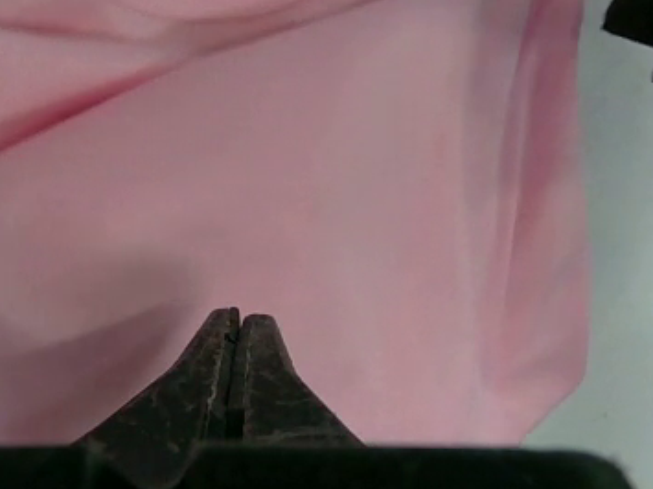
Find the distance between the point at (41, 291) and the camera.
(1) 3.5 centimeters (2) 16.0 centimeters (3) 7.5 centimeters
(2)
how far away is the point at (41, 291) from the point at (269, 425)
(1) 3.7 centimeters (2) 2.4 centimeters (3) 9.4 centimeters (4) 5.9 centimeters
(3)
distance from camera to the point at (81, 43)?
(1) 7.9 centimeters (2) 16.3 centimeters (3) 3.8 centimeters (4) 1.9 centimeters
(2)
Distance of the point at (324, 221) from the lens?
(1) 21.7 centimeters (2) 31.5 centimeters
(1)
Work out how far the point at (76, 324) is from the camera's viewpoint.
(1) 9.0 centimeters (2) 2.6 centimeters (3) 4.8 centimeters (4) 16.7 centimeters
(4)
